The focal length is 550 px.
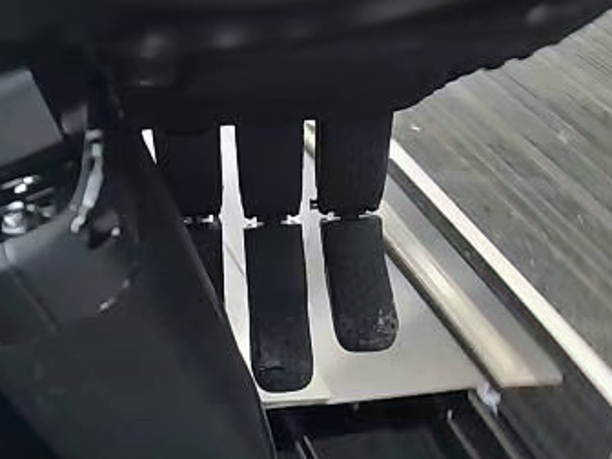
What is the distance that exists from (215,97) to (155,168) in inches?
0.49

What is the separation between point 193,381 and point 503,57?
0.055 m

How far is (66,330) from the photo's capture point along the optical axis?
0.057 meters

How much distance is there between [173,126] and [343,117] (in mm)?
24

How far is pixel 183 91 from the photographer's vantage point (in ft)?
0.225

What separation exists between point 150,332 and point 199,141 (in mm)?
69

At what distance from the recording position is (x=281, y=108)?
2.84 inches

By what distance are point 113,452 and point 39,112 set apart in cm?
4.8

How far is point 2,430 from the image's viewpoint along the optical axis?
13.4cm

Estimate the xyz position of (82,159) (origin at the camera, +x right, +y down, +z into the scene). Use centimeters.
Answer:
(-2.2, -0.7, 5.3)

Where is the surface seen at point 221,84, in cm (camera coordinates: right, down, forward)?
(-1.0, -1.6, 6.2)

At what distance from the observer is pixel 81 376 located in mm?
62

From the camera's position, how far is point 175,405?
0.238ft

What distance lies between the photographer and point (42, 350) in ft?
0.188

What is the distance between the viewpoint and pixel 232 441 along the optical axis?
0.086 meters

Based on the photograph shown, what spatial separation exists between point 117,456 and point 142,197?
3.9cm

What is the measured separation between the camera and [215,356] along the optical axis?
0.077 m

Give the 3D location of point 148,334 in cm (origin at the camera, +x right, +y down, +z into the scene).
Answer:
(-1.9, 1.3, 6.4)
